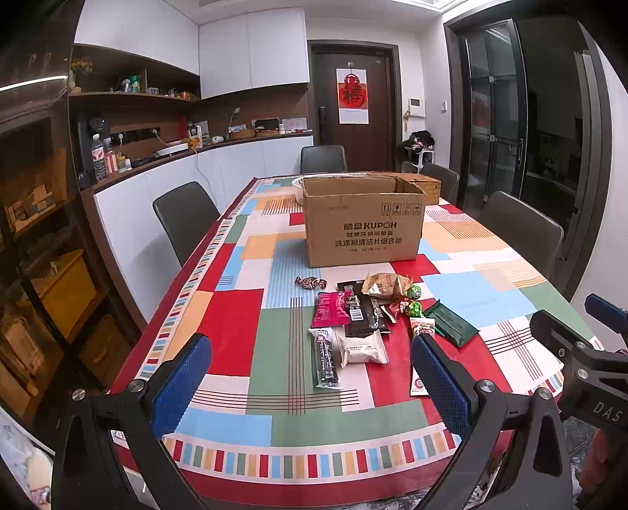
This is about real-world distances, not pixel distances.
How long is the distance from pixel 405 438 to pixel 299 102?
8.513 ft

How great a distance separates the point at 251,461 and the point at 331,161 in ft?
6.557

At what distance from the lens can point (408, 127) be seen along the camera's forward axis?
2.161 metres

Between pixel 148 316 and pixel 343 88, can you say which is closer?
pixel 148 316

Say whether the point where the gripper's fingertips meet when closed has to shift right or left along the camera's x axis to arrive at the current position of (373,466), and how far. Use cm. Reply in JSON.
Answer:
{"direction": "right", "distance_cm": 6.2}

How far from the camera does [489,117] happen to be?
121.7cm

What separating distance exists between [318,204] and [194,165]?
5.010 ft

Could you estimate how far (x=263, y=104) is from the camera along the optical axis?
2000 mm

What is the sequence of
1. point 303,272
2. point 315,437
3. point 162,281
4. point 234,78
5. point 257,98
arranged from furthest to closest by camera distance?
1. point 257,98
2. point 234,78
3. point 162,281
4. point 303,272
5. point 315,437

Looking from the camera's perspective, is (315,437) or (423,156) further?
(423,156)

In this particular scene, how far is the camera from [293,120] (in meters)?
2.080

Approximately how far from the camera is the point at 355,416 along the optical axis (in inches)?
8.95

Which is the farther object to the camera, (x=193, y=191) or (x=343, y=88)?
(x=343, y=88)

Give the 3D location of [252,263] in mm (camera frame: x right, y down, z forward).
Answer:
(-130, -7, 520)

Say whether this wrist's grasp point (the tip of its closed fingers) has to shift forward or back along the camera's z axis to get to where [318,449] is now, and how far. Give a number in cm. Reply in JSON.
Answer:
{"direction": "forward", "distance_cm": 6.7}

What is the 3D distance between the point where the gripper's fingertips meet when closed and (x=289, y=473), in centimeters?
17.7

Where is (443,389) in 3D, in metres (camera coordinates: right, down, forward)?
(0.050, 0.047, 0.073)

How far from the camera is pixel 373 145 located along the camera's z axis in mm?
2447

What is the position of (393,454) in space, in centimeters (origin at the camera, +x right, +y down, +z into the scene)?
(8.4, 19.3, 18.1)

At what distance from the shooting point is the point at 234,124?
208.6cm

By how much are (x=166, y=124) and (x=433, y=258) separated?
2346 millimetres

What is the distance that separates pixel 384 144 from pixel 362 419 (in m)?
2.833

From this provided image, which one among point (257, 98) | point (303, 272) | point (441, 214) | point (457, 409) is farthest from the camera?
point (257, 98)

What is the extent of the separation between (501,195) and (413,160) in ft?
5.901

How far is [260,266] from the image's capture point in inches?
19.99

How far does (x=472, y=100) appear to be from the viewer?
1.337 meters

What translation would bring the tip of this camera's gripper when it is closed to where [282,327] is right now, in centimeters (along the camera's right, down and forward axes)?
(-4.4, 5.7, 22.5)
